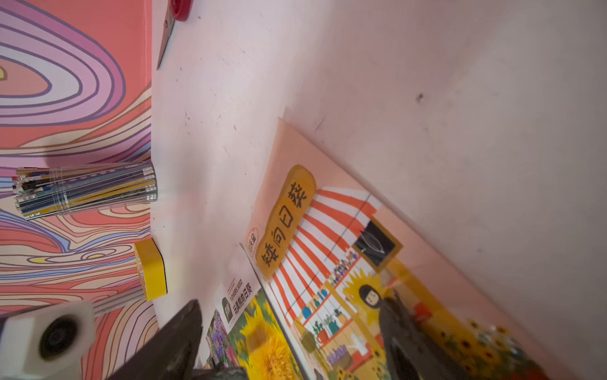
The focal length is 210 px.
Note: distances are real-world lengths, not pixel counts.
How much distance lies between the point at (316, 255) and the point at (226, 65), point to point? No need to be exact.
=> approx. 16 cm
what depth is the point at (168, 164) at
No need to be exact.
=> approx. 36 cm
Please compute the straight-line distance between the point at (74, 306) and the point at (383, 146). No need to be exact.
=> approx. 21 cm
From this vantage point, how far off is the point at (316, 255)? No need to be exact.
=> approx. 13 cm
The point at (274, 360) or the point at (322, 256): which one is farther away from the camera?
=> the point at (274, 360)
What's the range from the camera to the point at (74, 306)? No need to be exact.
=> approx. 14 cm
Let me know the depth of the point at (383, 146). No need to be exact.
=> approx. 9 cm
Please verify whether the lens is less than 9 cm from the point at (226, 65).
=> no
